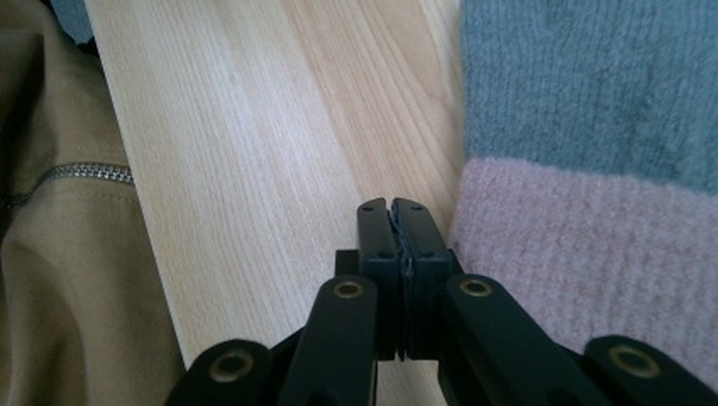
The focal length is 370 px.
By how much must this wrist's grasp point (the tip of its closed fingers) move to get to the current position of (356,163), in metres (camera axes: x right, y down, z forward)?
(-0.009, -0.022, 0.016)

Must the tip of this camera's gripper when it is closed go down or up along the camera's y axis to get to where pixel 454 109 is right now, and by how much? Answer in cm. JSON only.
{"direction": "up", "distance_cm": 4.1}

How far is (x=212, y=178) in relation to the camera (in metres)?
0.138

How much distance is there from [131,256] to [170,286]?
35 mm

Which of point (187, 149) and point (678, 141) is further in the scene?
point (187, 149)

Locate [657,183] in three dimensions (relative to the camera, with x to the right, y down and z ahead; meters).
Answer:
(0.075, -0.005, 0.091)

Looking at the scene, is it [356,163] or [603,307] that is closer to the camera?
[603,307]

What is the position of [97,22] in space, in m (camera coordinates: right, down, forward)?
(-0.115, -0.080, 0.160)

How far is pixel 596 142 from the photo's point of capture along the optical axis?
9.6 centimetres

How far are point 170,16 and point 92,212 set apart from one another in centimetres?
9.0

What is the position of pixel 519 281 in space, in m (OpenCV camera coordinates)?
(0.041, 0.020, 0.093)

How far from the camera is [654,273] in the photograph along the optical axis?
3.44 inches

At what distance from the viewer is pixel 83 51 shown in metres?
0.174

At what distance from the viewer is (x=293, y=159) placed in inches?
5.24

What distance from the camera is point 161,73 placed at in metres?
0.150

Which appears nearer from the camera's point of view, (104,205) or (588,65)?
(588,65)

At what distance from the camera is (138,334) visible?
14.9 cm

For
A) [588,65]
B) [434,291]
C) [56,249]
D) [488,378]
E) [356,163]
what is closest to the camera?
[488,378]

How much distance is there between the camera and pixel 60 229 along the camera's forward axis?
156 mm

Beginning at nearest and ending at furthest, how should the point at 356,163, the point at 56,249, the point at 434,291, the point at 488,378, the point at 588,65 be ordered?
the point at 488,378
the point at 434,291
the point at 588,65
the point at 356,163
the point at 56,249

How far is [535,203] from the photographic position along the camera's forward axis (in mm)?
96

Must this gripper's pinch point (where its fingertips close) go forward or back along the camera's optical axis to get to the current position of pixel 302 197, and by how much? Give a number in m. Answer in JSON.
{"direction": "forward", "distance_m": 0.018}

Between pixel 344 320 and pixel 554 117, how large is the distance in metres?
0.079

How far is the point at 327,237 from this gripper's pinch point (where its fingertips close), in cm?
2.4

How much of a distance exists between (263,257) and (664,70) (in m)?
0.141

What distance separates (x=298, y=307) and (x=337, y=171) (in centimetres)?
4.8

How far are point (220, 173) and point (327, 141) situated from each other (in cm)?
4.2
